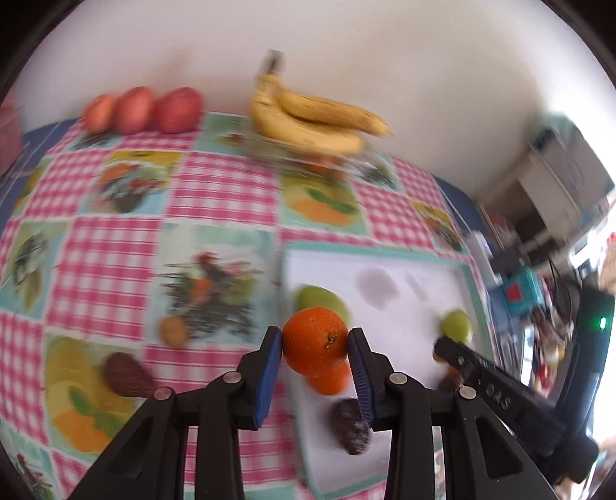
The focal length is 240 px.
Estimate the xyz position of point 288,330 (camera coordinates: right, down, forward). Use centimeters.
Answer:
(-1.2, 3.0, 11.6)

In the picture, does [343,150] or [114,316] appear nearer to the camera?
[114,316]

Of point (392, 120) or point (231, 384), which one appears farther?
point (392, 120)

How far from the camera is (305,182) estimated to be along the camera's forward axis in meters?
0.297

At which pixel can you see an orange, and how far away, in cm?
[315,341], 11.2 cm

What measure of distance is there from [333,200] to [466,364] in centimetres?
24.3

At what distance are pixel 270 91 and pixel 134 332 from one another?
294mm

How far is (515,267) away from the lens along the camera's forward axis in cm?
31.7

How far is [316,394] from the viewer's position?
0.598ft

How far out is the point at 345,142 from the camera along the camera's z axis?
0.899ft

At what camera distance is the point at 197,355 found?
165mm

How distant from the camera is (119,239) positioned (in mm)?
174

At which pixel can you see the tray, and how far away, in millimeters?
(416,269), 296 millimeters

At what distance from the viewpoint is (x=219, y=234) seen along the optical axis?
21.7 cm

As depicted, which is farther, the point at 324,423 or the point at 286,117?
the point at 286,117

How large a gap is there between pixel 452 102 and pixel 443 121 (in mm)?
52

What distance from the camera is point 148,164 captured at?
0.218 m

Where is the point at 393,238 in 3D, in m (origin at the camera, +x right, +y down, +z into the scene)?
(0.109, -0.044, 0.302)

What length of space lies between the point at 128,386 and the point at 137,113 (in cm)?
33.9
